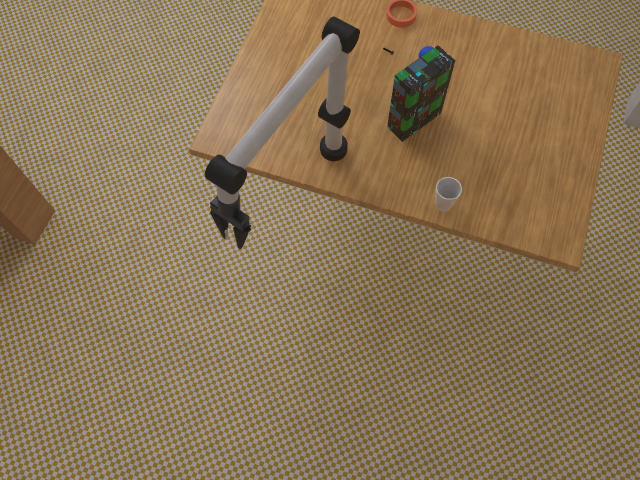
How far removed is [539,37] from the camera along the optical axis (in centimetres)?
191.7

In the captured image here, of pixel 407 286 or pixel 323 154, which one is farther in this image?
pixel 407 286

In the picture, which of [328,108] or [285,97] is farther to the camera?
[328,108]

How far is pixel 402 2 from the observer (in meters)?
1.958

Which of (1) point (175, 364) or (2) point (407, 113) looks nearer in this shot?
(2) point (407, 113)

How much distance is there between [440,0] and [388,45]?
148.7cm

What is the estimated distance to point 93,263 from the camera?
2.639 m

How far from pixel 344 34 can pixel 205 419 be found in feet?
5.171

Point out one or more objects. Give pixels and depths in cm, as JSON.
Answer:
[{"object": "box", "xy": [419, 92], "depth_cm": 160.0}]

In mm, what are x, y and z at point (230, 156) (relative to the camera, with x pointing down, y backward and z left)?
(-164, -1262, 176)

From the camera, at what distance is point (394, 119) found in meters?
1.728

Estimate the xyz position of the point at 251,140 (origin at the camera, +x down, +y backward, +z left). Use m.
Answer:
(-0.197, -1.271, 0.135)

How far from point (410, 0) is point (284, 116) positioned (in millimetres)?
905

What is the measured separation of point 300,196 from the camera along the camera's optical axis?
9.047ft

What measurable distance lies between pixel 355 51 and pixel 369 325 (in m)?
1.088

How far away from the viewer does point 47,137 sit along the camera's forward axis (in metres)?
2.894

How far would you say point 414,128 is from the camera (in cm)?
175.6

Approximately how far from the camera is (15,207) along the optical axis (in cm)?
246.7
